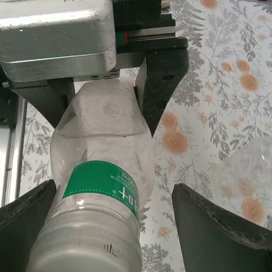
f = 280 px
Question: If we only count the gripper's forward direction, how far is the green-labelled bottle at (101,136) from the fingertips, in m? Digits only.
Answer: 0.019

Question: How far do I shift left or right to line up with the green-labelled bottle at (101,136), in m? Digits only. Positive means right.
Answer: -0.006

